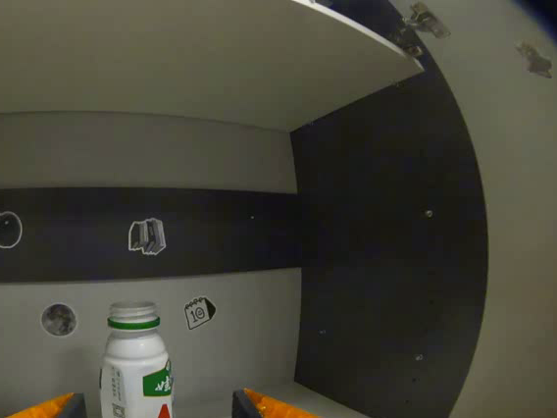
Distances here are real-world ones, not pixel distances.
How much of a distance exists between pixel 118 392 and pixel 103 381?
16 mm

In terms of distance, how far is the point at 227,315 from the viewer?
38.1 centimetres

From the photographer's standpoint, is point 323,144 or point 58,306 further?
point 323,144

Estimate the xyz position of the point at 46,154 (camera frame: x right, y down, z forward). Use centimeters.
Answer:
(-25.1, -8.1, 27.9)

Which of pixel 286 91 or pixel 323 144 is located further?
pixel 323 144

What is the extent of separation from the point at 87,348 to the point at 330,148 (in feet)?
1.371

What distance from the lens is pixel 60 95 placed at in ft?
0.867

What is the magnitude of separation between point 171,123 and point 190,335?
309mm

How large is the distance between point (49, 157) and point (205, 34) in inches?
9.05

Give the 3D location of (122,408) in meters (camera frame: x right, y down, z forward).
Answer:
(-0.098, 0.162, 0.160)

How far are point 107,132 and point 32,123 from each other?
0.095 m

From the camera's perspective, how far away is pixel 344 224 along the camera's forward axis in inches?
15.70

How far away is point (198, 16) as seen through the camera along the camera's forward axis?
0.202 meters

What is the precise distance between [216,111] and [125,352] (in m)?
0.338

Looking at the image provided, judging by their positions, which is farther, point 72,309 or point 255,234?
point 255,234

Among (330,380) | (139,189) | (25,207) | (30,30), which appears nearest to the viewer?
(30,30)

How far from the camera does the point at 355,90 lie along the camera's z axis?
35.5cm

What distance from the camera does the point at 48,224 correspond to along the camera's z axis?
26.7 cm

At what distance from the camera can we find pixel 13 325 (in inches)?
8.80

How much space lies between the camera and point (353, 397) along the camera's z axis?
33.7 cm

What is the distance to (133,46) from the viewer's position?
22.3 centimetres

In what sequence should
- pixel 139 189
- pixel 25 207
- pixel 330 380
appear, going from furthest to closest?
pixel 330 380
pixel 139 189
pixel 25 207

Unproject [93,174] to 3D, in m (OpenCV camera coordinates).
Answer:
(-0.204, -0.051, 0.308)
